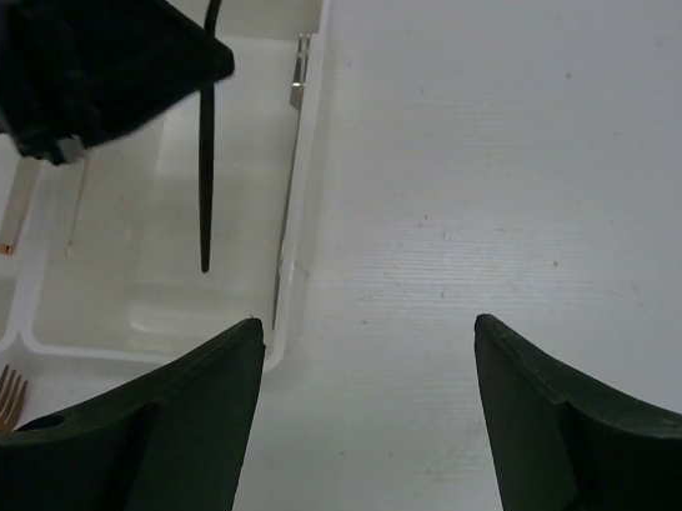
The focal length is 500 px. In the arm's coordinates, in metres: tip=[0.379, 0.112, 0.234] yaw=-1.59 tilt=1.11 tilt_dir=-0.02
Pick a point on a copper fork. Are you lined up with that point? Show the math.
Copper fork: at (4, 404)
Spot straight below the gripper: (379, 359)
Gap right in the picture: about -0.262 m
Gap up in the picture: about -0.028 m
Picture right, in the arm's axes = (cos(yaw), sin(yaw)) = (cos(-1.59), sin(-1.59)) = (-0.019, -1.000)
Picture up, in the arm's axes = (-sin(yaw), cos(yaw)) = (1.000, -0.019)
Move = gap right * picture right + gap up * picture up = -0.262 * (-0.019, -1.000) + (-0.028) * (1.000, -0.019) = (-0.023, 0.263) m
Goal = tip + move = (0.379, 0.112) + (-0.023, 0.263) = (0.356, 0.375) m
Length of the move = sqrt((-0.023)^2 + 0.263^2) = 0.264 m
Lined up (within 0.02 m)? 0.264 >= 0.02, so no
